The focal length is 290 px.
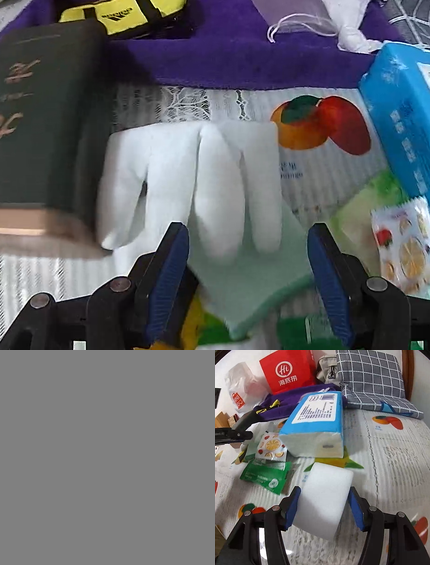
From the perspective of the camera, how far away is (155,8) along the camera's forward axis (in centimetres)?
19.1

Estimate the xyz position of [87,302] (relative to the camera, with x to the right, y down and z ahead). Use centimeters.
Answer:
(-4.2, 4.0, 7.8)

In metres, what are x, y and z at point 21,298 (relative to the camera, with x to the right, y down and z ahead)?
(-0.116, 0.074, 0.128)

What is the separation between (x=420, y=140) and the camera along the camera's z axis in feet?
0.492

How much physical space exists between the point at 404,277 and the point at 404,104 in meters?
0.116

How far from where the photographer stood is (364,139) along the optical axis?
19.6 cm

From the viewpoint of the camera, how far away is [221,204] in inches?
5.18

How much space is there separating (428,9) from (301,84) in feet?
0.964

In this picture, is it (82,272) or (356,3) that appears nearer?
(82,272)

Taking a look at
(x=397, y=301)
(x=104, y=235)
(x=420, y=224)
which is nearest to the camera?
(x=397, y=301)

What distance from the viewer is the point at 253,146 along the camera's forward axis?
0.485 feet

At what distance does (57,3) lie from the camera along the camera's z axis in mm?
182

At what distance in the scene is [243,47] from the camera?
0.171 metres

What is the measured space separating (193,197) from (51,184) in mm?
64

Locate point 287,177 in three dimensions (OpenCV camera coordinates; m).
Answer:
(0.046, 0.002, 0.177)

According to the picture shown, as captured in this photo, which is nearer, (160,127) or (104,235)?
(104,235)

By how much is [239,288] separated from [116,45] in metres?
0.159

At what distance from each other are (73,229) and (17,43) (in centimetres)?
11.4

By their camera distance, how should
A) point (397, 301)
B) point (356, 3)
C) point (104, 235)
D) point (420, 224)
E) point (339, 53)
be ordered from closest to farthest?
point (397, 301) < point (104, 235) < point (420, 224) < point (339, 53) < point (356, 3)

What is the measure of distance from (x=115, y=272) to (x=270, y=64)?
163 millimetres

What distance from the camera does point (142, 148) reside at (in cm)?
13.4

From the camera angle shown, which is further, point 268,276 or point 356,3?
point 356,3

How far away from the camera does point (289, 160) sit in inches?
7.14
